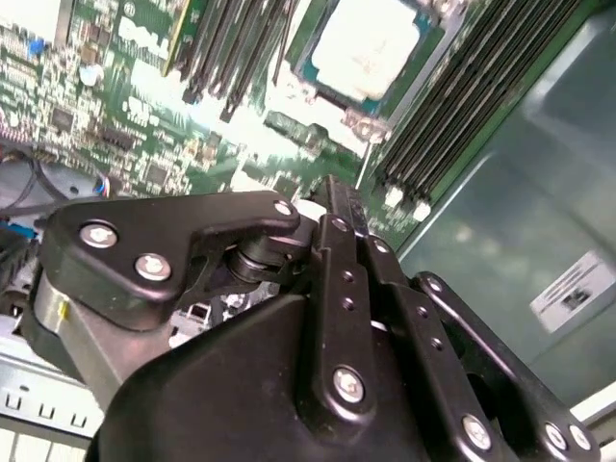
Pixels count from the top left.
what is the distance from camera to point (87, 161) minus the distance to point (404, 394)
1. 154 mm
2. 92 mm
1. 154 mm
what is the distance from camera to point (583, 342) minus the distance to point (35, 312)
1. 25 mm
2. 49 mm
2. 49 mm
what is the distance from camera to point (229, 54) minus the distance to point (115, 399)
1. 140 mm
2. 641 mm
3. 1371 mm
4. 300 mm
1. 140 mm
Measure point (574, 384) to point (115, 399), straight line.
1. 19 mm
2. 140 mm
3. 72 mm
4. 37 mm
2. 140 mm
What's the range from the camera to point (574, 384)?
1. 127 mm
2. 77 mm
1. 127 mm
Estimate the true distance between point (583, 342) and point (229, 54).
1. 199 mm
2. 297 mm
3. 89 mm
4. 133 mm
1. 199 mm
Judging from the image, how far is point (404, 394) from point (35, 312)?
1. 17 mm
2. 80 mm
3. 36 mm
2. 80 mm
